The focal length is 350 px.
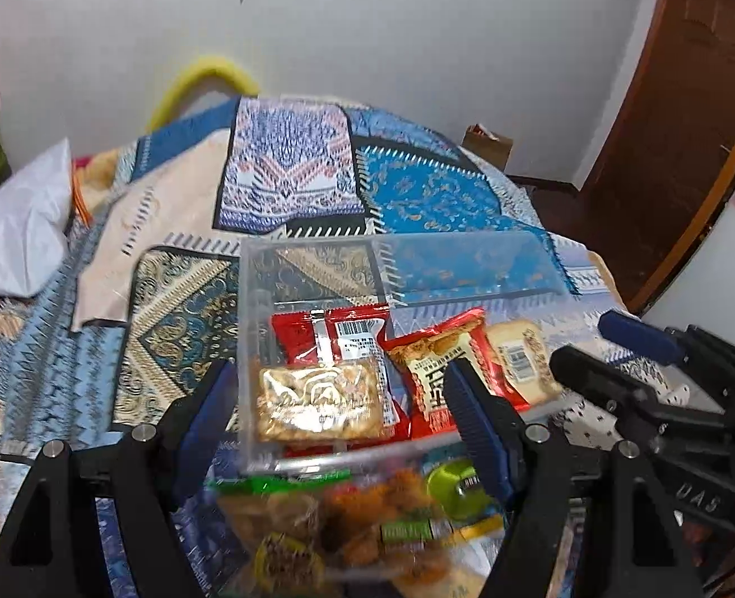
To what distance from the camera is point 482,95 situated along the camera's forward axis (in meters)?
1.299

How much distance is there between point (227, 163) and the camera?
1.201ft

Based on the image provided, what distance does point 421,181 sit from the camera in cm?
45.3

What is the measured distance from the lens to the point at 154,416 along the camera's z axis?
21.8cm

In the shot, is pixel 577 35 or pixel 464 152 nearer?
pixel 464 152

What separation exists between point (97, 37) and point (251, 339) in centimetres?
131.7

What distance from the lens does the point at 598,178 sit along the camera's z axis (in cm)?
171.2

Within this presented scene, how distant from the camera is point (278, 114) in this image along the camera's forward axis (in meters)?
0.430

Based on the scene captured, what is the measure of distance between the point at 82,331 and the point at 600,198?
7.798 feet

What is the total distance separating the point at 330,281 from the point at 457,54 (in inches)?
52.64

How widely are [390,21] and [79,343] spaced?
133.1 centimetres

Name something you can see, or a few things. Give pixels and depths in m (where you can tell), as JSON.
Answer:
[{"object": "red snack bag", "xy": [440, 363]}, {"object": "white bag", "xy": [12, 231]}, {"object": "clear plastic box", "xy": [398, 260]}, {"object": "barcode", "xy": [356, 327], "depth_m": 0.256}, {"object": "pale yellow pack", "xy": [521, 360], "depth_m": 0.250}, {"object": "brown door", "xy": [689, 125]}]

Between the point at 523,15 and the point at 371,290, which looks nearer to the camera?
the point at 371,290

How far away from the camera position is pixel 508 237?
0.287 meters

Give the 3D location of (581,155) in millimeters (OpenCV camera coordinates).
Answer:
(1385, -875, 1746)

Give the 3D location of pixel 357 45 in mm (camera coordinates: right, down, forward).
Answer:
(-19, -921, 1014)

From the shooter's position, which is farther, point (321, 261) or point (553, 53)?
point (553, 53)

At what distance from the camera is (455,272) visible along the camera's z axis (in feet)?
1.064
